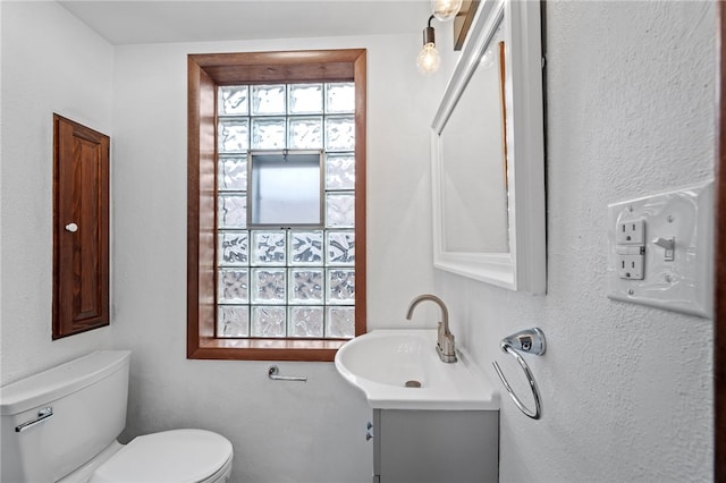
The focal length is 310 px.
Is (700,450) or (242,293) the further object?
(242,293)

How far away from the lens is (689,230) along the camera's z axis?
0.28 metres

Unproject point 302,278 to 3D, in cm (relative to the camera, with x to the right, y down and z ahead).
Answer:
(-33, 20, 167)

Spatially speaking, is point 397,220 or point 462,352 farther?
point 397,220

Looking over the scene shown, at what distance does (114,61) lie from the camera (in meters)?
1.58

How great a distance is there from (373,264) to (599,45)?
118 centimetres

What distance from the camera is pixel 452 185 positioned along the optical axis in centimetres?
113

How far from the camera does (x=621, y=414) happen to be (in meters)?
0.38

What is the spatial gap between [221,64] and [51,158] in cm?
84

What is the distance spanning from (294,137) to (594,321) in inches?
62.8

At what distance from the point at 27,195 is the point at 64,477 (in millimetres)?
1057

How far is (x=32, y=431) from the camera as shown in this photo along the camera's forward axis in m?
1.03

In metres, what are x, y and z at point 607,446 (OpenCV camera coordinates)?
(0.32, 0.27, 0.40)

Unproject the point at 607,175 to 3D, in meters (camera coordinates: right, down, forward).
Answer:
(0.32, -0.09, 0.40)

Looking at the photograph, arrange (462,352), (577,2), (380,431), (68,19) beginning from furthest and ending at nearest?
(68,19), (462,352), (380,431), (577,2)

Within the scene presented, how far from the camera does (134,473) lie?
3.72ft

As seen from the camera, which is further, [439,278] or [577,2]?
[439,278]

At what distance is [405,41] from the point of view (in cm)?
149

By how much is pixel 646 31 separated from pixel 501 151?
1.11 ft

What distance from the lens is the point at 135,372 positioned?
153 cm

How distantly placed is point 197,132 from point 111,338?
1123 millimetres

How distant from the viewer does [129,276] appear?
154cm

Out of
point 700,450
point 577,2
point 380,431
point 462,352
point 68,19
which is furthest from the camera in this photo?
point 68,19
